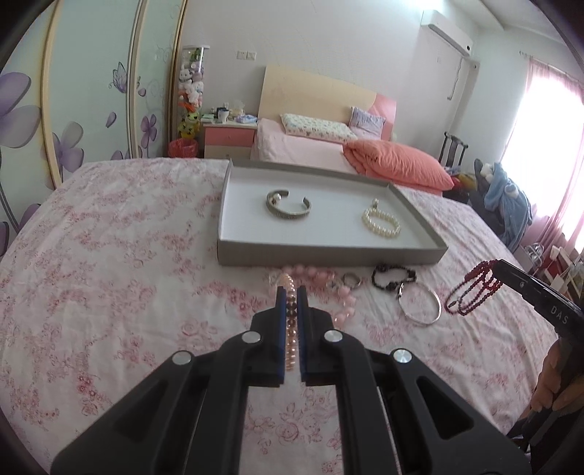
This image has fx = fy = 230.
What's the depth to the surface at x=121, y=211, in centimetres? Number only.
24.9

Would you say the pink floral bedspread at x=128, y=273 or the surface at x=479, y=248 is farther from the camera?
surface at x=479, y=248

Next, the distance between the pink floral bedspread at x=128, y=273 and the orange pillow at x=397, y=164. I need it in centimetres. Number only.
134.7

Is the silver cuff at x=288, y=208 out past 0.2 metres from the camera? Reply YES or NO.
YES

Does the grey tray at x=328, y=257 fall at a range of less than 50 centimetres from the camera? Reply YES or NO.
YES

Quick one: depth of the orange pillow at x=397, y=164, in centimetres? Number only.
116.6

